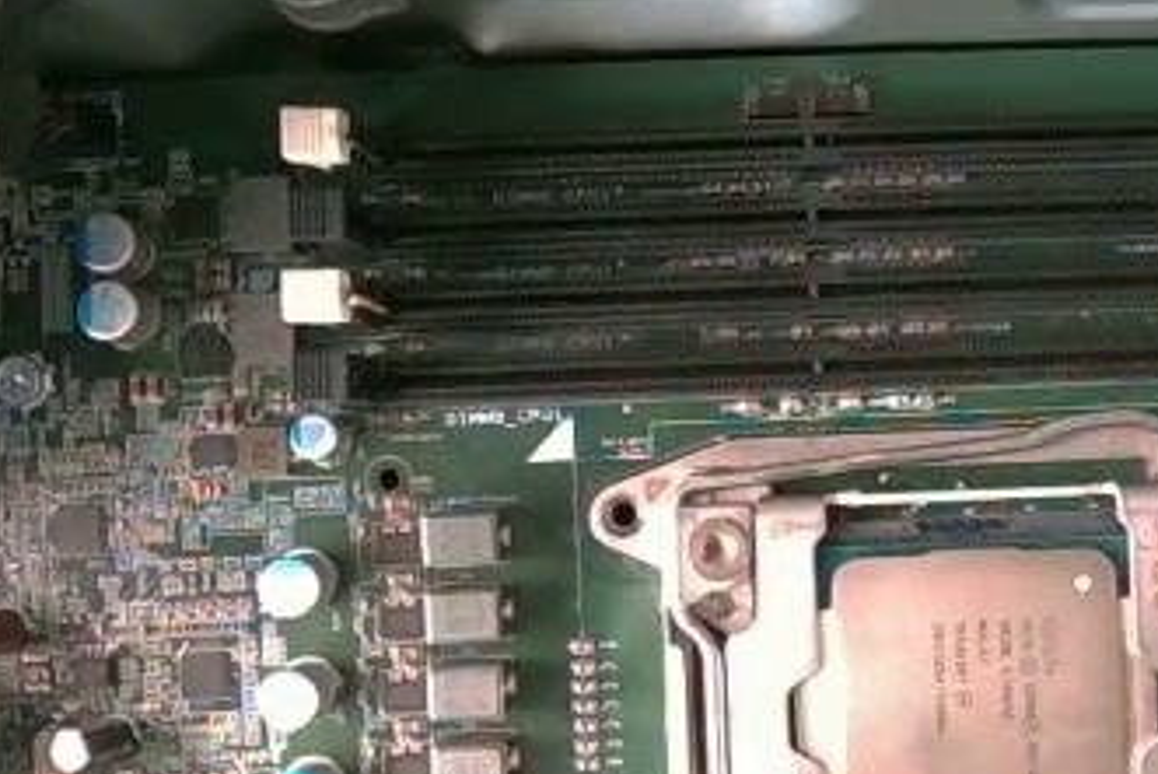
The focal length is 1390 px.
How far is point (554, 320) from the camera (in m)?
0.189
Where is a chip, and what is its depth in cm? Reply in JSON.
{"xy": [967, 691], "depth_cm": 18.6}
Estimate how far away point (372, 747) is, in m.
0.191
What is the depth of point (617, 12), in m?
0.186
